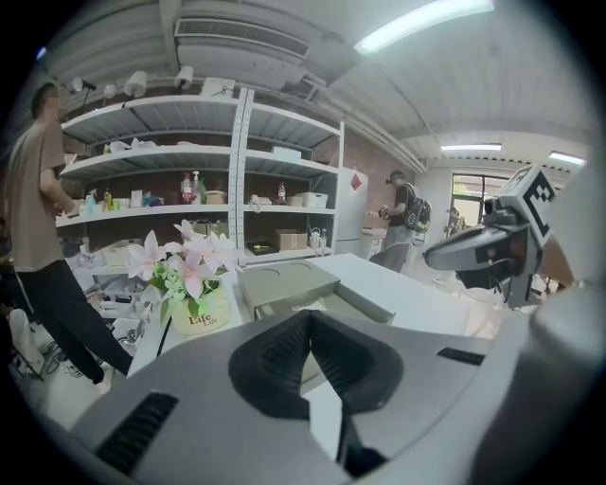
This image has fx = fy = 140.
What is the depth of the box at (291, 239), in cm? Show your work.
Real size ~ 30.7 cm
Endpoints: (275, 239), (306, 239)
Size in the image = 306 - 275 = 31 px
Distance from the camera = focal length * real size / size in the image = 140 * 30.7 / 31 = 138.6 cm
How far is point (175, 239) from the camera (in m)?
1.253
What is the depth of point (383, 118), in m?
1.988
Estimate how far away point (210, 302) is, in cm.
21.9
